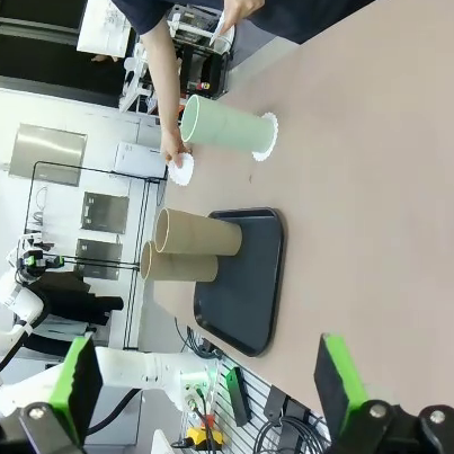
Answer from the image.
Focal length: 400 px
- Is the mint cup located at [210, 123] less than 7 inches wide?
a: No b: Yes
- b
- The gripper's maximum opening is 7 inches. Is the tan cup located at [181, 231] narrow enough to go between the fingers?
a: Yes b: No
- a
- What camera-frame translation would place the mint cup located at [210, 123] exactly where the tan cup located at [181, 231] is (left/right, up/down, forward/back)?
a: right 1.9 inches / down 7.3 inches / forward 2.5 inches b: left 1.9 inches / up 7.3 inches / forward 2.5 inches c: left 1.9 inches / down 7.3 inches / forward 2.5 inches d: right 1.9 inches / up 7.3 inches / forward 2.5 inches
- c
